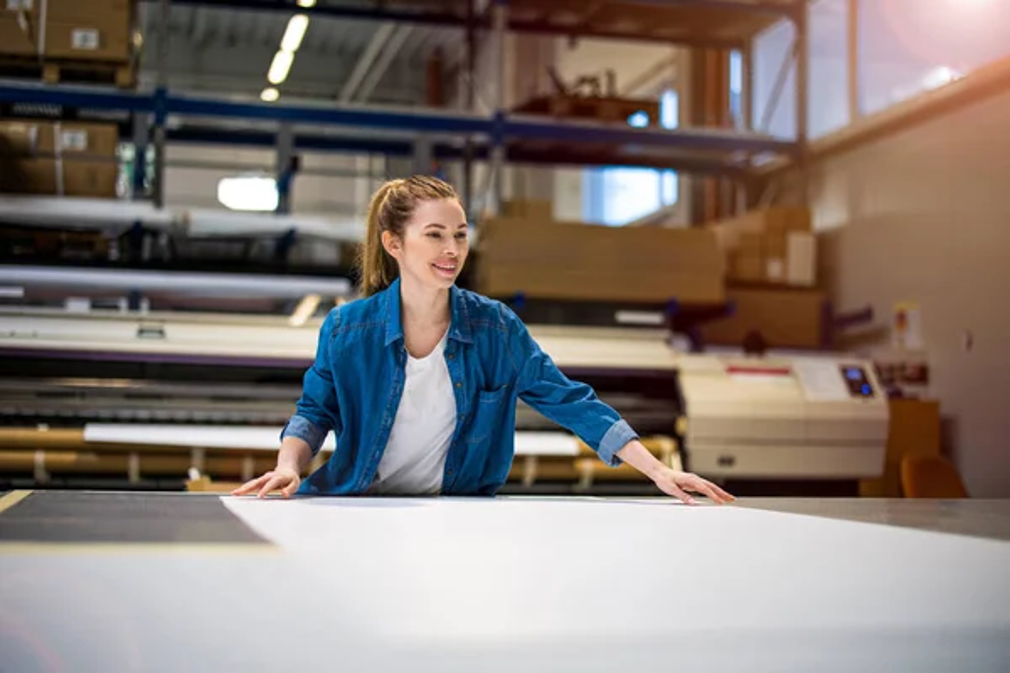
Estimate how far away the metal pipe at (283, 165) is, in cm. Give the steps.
Edge pixels: (285, 122), (285, 213)
Real size ≈ 39.1 cm
Size in pixels = 213 - 122 = 91 px
Focal length ≈ 1140 px
Distance = focal length · real size / size in pixels = 1140 · 39.1 / 91 = 489.8 cm
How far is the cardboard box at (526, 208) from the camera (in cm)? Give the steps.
Edge pixels: (500, 207), (552, 210)
Real size ≈ 22.6 cm
Size in pixels = √((552 - 500)² + (210 - 207)²) = 52 px
Distance = focal length · real size / size in pixels = 1140 · 22.6 / 52 = 495.5 cm
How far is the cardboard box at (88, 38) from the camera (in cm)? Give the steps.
Edge pixels: (44, 39), (130, 42)
Real size ≈ 33.9 cm
Size in pixels = √((130 - 44)² + (42 - 39)²) = 86 px
Distance = focal length · real size / size in pixels = 1140 · 33.9 / 86 = 449.4 cm
